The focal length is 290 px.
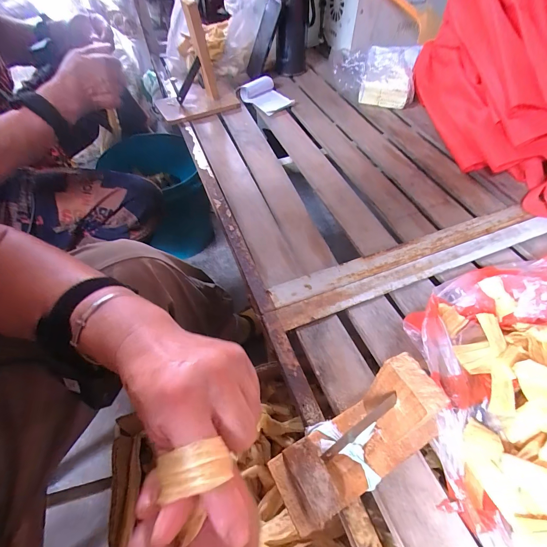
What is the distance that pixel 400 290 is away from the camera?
1.301ft

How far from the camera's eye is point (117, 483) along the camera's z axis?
0.351 metres

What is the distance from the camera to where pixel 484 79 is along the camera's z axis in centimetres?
53.8

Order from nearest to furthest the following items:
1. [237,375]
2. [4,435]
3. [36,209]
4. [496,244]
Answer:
1. [237,375]
2. [4,435]
3. [496,244]
4. [36,209]

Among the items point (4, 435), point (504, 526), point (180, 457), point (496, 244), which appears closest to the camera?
point (180, 457)

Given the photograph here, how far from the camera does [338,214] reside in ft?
1.623

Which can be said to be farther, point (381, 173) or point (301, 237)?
point (381, 173)

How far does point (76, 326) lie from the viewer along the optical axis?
22.2cm

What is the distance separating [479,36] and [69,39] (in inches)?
29.45

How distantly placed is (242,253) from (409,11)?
2.746ft

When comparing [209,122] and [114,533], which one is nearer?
[114,533]

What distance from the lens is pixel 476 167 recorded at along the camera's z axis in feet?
1.770

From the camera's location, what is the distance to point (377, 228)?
1.535ft

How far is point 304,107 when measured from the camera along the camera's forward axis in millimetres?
672

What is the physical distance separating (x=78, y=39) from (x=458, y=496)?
33.79 inches

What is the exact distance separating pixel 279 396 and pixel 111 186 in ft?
1.598

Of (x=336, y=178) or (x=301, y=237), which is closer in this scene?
(x=301, y=237)

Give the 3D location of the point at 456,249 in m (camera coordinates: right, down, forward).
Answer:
(0.276, -0.037, 0.439)

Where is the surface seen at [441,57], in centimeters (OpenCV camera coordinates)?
(35.1, -45.0, 60.6)

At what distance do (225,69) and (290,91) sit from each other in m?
0.167

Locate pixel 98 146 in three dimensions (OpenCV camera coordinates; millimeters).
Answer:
(-611, -443, 1012)

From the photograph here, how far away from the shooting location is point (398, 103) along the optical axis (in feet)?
2.187

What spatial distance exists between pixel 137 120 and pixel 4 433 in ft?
2.710
